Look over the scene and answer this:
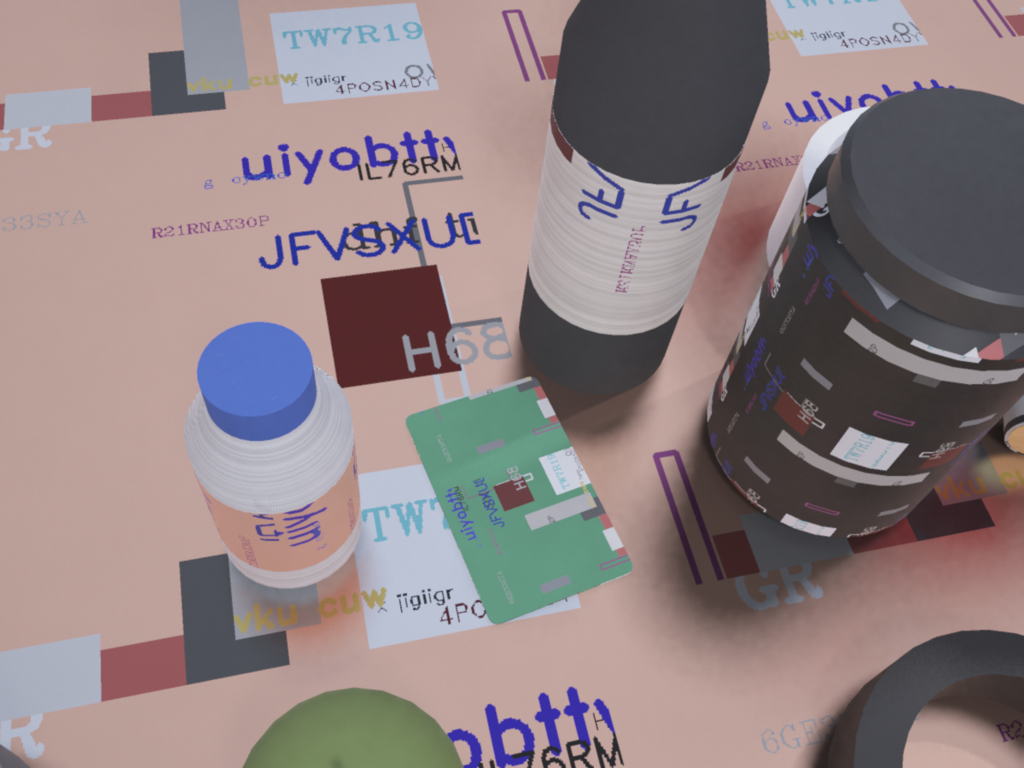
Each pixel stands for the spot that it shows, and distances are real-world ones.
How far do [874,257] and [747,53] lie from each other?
63 mm

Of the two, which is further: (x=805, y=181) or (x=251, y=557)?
(x=805, y=181)

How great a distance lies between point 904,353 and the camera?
0.268 metres

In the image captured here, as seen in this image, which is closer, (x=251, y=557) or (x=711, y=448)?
(x=251, y=557)

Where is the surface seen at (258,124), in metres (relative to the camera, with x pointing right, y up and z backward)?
(-0.113, 0.116, -0.449)

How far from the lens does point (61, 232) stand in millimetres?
407

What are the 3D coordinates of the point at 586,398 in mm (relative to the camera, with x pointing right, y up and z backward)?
(29, -5, -385)

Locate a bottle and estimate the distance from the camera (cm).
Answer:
(275, 456), 27.3 cm

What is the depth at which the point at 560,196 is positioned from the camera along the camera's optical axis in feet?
1.031

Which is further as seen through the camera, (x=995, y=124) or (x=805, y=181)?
(x=805, y=181)

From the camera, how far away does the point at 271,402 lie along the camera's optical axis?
0.854ft

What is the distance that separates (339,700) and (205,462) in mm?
74

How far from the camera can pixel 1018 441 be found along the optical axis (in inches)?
15.01

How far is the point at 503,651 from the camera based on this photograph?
0.330 m

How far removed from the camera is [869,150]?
270 millimetres

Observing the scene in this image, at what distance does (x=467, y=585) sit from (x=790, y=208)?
0.199 m

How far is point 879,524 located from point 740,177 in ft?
0.588

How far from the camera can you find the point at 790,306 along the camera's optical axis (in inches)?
11.63
